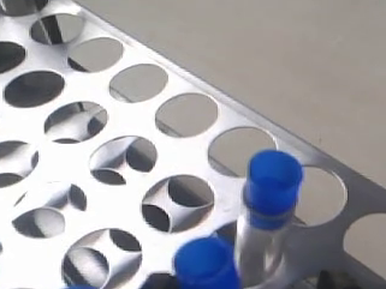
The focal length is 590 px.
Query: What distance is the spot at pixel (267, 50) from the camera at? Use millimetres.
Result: 356
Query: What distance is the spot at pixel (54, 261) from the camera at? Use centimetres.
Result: 16.1
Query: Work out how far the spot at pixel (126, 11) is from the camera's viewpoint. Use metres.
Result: 0.404
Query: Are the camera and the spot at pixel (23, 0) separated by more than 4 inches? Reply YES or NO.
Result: YES
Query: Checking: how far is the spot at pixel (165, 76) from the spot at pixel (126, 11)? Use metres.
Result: 0.202
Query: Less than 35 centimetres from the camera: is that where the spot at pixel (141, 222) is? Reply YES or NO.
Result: YES
